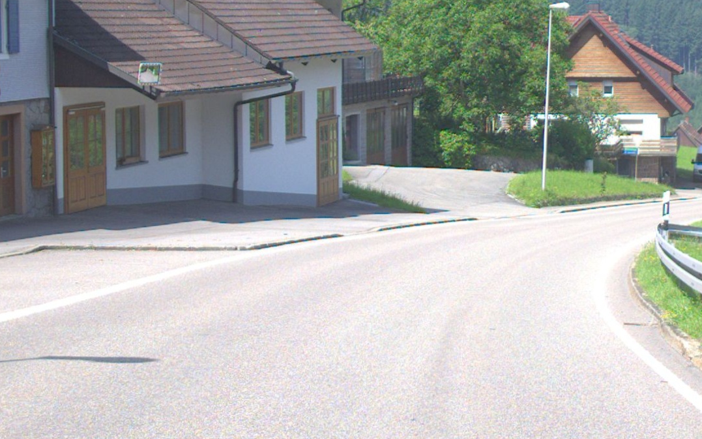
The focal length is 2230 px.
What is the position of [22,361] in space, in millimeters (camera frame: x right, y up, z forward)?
(-2470, -1062, 16935)

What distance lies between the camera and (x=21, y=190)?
167ft

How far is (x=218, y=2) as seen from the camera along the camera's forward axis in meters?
63.6

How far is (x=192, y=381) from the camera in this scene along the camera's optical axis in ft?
51.3

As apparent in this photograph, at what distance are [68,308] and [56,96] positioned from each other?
2955 cm

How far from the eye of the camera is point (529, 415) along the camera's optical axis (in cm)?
1397

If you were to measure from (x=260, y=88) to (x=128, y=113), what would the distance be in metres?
8.05

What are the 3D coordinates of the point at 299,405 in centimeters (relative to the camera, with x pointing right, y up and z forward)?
(-33, -118, 1424)

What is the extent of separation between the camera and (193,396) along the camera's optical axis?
14.6 metres

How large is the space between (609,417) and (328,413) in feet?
5.78

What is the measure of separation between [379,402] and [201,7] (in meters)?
49.9

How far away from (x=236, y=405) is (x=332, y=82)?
5863 centimetres

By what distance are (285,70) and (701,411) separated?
47.6 meters

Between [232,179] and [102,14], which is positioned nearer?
[102,14]

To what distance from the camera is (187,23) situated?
61773 millimetres

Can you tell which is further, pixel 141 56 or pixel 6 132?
pixel 141 56

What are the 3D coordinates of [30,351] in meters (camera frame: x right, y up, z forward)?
(-2.53, -1.04, 17.78)

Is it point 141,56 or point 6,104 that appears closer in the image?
point 6,104

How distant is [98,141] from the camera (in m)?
54.8

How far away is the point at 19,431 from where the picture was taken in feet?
41.4

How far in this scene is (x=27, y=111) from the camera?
2015 inches

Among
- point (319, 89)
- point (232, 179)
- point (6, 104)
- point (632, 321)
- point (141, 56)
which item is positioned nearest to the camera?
point (632, 321)

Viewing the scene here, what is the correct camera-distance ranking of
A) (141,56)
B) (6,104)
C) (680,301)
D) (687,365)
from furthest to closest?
(141,56)
(6,104)
(680,301)
(687,365)
